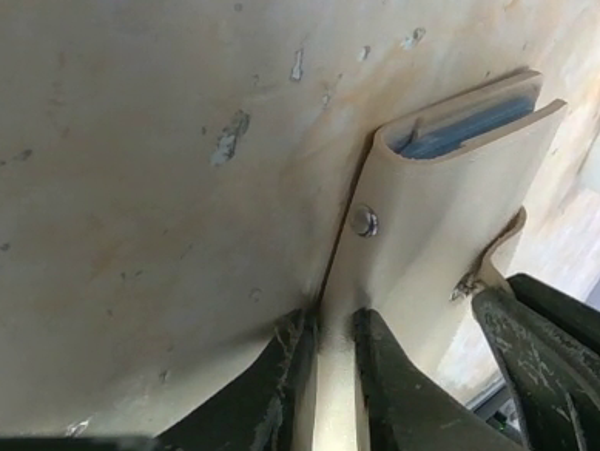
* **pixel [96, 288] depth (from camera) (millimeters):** 93
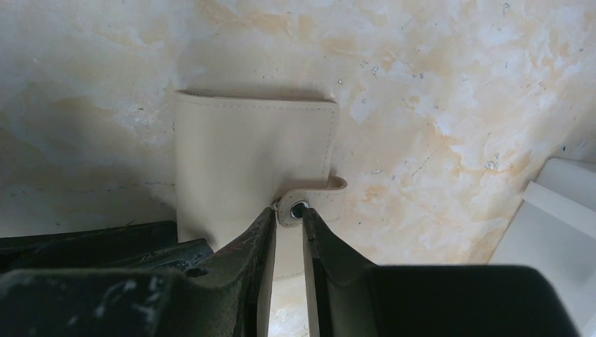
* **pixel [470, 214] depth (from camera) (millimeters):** 221
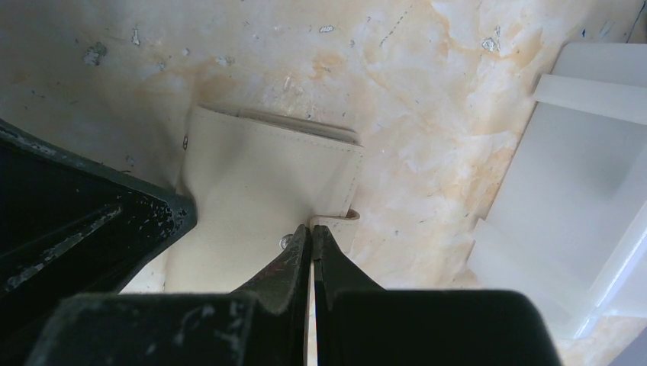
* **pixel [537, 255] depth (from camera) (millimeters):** 176
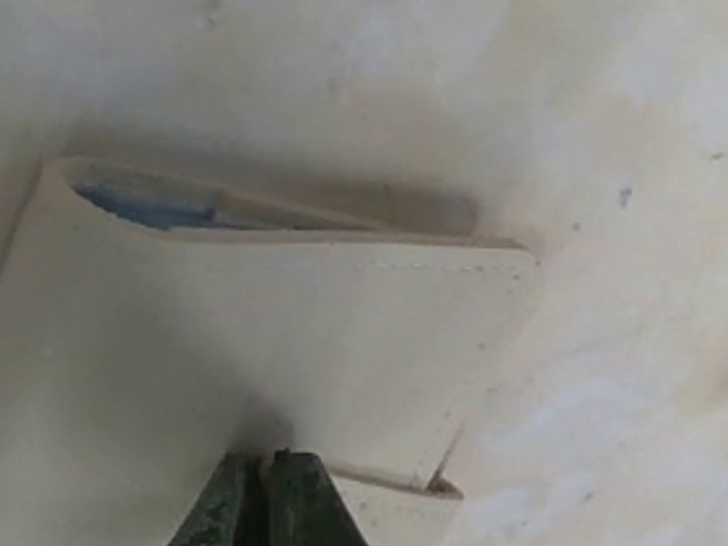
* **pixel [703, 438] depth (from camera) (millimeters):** 227
